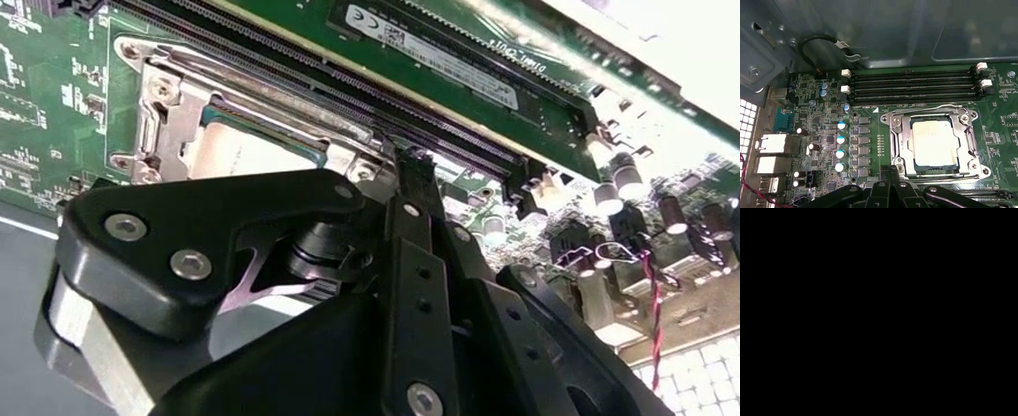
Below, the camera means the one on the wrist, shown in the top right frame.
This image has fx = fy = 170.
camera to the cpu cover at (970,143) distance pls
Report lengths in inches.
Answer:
It's roughly 6.5 in from the lens.
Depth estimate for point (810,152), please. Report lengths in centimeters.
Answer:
Its depth is about 17.5 cm.
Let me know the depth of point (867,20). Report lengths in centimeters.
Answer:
Estimated at 14.5 cm.
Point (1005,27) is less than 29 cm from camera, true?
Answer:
yep
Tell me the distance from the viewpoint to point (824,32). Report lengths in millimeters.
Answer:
I'd say 155 mm.
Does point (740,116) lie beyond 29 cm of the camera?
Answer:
nope
